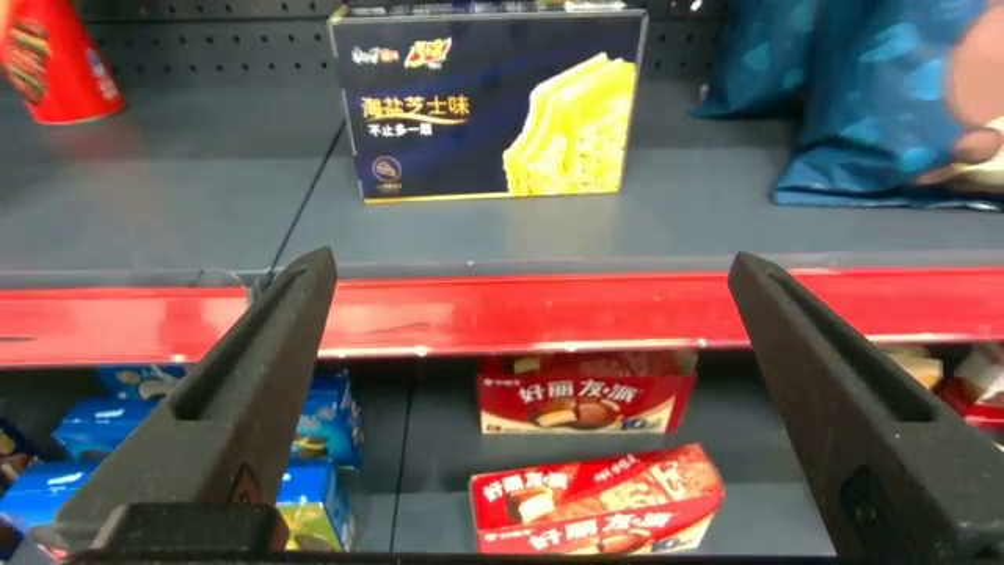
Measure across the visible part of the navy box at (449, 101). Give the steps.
True size ≈ 18.8 cm
Endpoints: (343, 105), (636, 95)
Size in the image = √((636 − 343)² + (105 − 95)²) = 293 px
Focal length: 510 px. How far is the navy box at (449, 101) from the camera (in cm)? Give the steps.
Distance = focal length × true size / size in the image = 510 × 18.8 / 293 = 32.7 cm
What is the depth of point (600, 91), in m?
0.33
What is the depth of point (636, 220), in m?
0.33
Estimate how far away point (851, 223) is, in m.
0.32
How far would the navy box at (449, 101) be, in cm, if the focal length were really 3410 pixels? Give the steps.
Distance = focal length × true size / size in the image = 3410 × 18.8 / 293 = 218.8 cm
